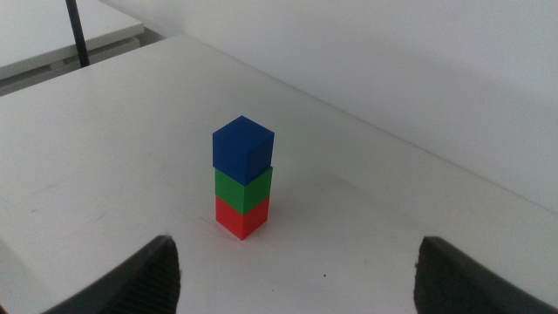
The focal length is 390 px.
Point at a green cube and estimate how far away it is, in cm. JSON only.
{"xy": [242, 196], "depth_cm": 46.9}
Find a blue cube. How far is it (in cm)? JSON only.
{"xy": [242, 139], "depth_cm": 43.4}
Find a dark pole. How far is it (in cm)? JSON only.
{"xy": [84, 56], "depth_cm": 87.2}
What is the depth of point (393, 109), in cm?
72.6
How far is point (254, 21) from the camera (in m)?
0.83
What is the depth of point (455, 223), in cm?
58.6
